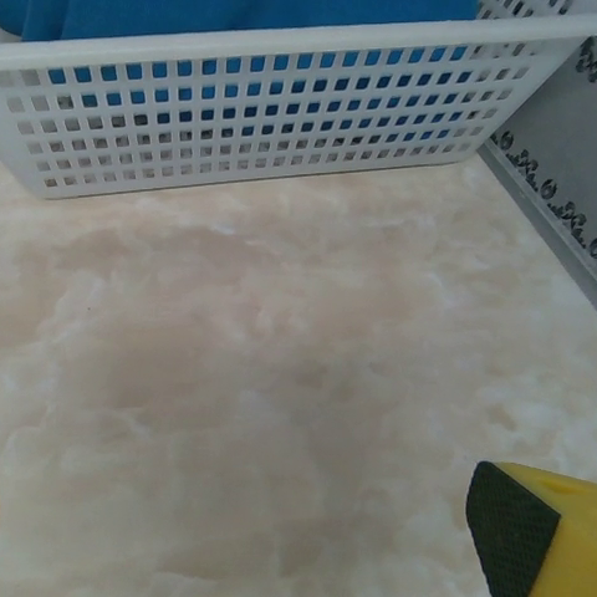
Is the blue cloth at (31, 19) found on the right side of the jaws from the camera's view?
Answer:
No
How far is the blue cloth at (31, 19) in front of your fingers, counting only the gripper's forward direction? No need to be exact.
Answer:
It's 21 centimeters.
